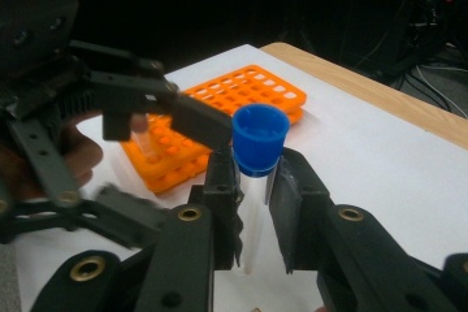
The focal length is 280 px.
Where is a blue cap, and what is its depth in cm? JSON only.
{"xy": [259, 120], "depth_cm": 7.6}
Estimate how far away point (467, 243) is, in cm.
26.5
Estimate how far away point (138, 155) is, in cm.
32.0
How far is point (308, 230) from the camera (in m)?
0.076
